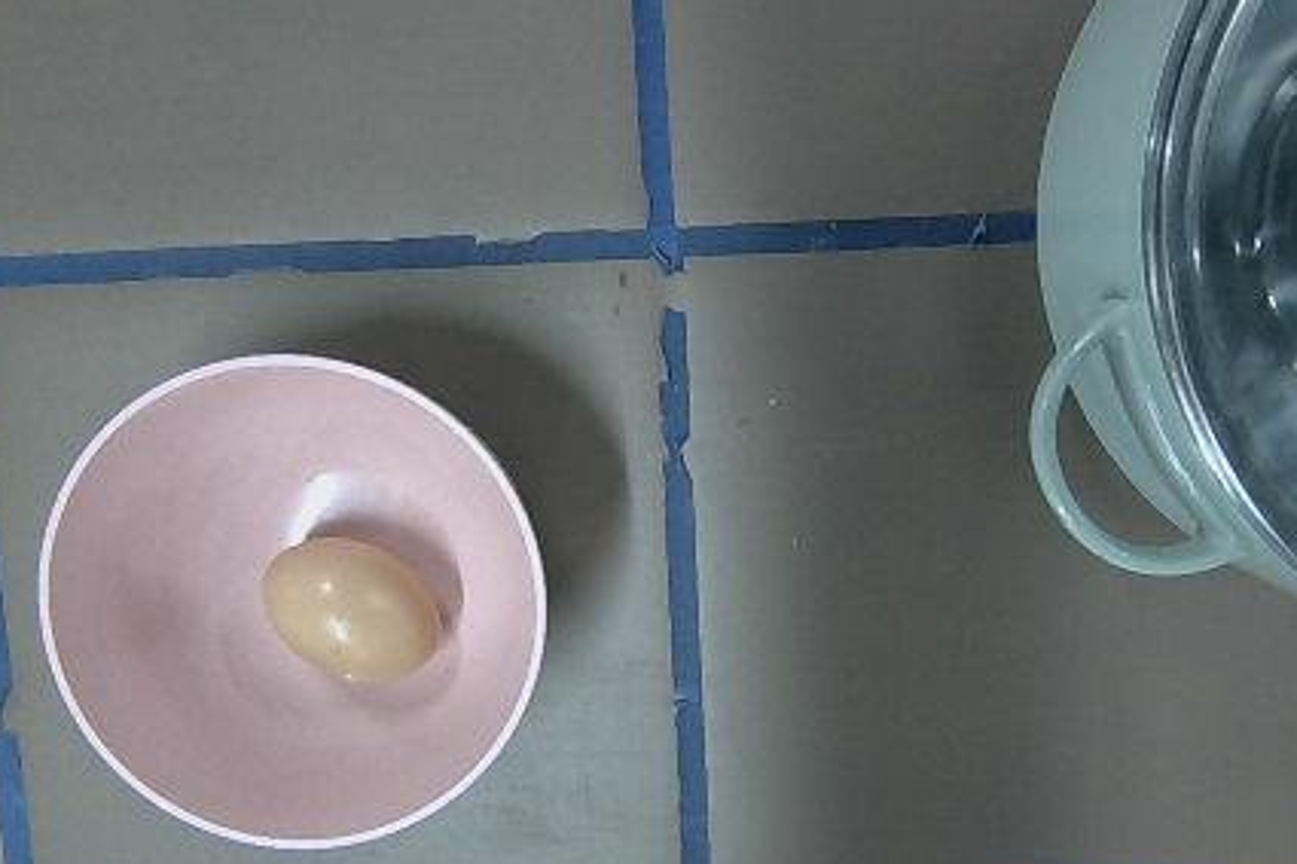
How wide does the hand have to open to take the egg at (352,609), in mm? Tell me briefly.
The estimated width of the egg at (352,609) is 56 mm.
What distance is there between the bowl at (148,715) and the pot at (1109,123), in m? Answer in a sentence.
The direct distance between the bowl at (148,715) and the pot at (1109,123) works out to 0.337 m.
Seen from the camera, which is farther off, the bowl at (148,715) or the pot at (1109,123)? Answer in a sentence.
Checking the bowl at (148,715) against the pot at (1109,123), the farther from the camera turns out to be the bowl.
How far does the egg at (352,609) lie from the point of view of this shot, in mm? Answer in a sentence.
The z-distance from the camera to the egg at (352,609) is 448 mm.
